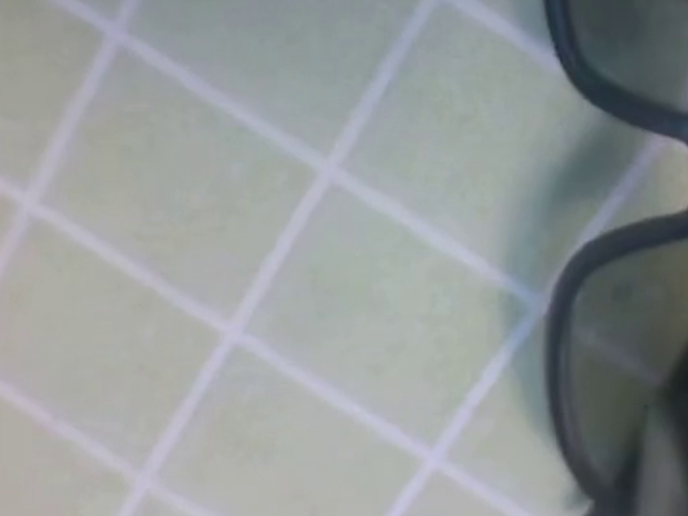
Could you tell me how far apart the spot at pixel [463, 107] and the spot at pixel [509, 379] really are in metres? Answer in JSON.
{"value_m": 0.054}
Let me know the depth of the spot at pixel [299, 480]. In metres, please. Answer in JSON.
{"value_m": 0.240}
The spot at pixel [331, 73] — depth in metres? Answer in JSON.
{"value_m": 0.217}
In this picture, how far from the camera is the spot at pixel [509, 379] in metres? Answer in JSON.
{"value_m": 0.226}
Q: distance between the spot at pixel [381, 327] and the spot at pixel [331, 73] in metres? Answer in JSON.
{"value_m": 0.051}
The spot at pixel [142, 379] to the spot at pixel [299, 480], how far in metres? Answer in JSON.
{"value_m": 0.039}
